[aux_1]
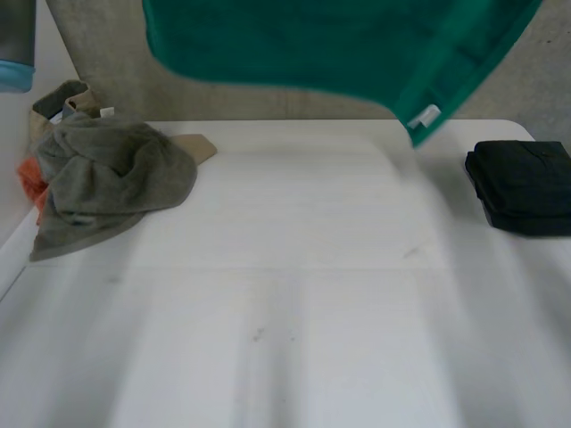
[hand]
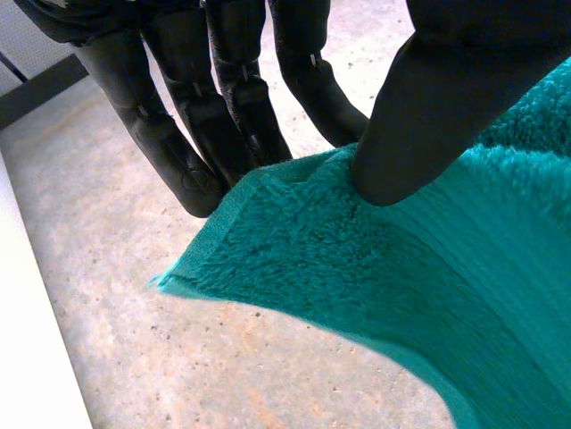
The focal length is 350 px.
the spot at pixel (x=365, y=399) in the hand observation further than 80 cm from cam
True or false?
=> false
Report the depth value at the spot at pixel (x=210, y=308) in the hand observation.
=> about 59.2 cm
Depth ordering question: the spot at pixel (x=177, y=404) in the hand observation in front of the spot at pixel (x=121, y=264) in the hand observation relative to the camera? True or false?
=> true
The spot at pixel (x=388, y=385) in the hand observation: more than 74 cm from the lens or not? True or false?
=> false
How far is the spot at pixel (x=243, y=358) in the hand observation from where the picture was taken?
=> about 53.1 cm
